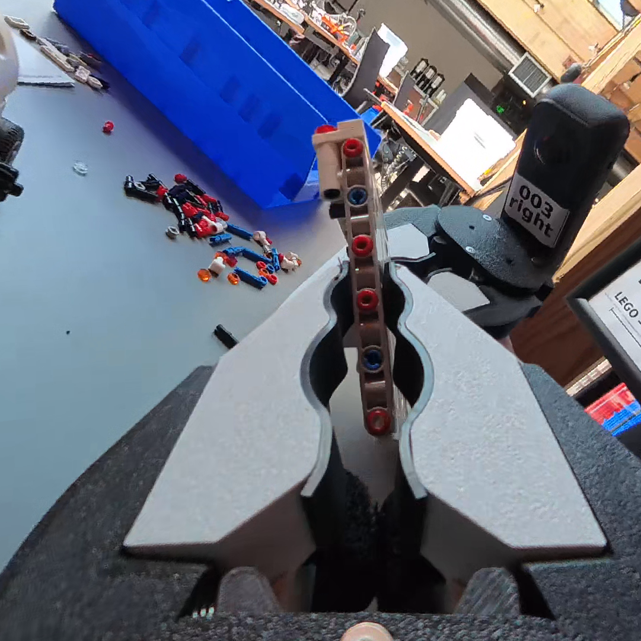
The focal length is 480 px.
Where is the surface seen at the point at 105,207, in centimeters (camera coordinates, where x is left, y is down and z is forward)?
(12.6, -6.8, 30.5)

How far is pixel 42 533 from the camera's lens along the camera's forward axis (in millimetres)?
70

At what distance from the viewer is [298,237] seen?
1.530ft

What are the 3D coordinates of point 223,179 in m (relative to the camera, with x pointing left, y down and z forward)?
(0.084, -0.129, 0.451)

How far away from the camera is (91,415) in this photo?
0.653ft

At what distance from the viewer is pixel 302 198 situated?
1.506 ft

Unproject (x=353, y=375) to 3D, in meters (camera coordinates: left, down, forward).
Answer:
(-0.026, 0.040, 0.346)

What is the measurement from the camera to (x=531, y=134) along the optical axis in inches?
9.15

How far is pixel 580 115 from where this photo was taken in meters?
0.206

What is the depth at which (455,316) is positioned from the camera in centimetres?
10.9

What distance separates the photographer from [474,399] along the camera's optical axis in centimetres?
8.5

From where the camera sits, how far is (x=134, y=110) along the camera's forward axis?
431 mm
